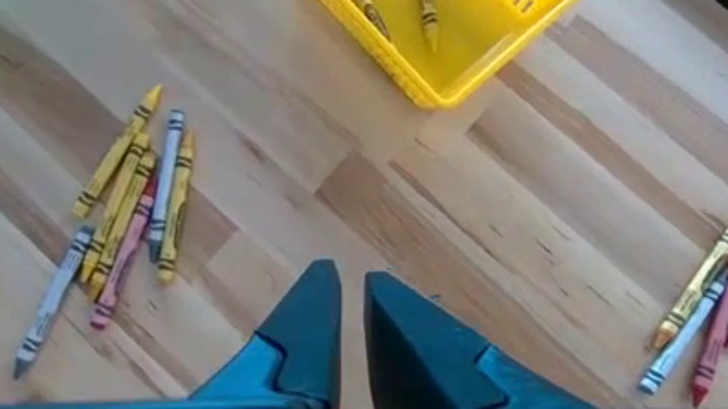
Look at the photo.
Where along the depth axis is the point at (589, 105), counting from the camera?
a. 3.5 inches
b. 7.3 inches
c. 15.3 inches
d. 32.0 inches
c. 15.3 inches
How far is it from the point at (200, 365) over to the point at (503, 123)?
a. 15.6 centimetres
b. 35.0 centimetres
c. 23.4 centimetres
c. 23.4 centimetres
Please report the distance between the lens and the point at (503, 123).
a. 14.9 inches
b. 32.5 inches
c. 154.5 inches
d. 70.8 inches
a. 14.9 inches
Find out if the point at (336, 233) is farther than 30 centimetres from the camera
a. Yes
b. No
a. Yes
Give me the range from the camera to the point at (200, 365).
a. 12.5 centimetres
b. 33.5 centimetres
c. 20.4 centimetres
b. 33.5 centimetres
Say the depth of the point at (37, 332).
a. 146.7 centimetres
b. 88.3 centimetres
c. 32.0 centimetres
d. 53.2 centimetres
c. 32.0 centimetres
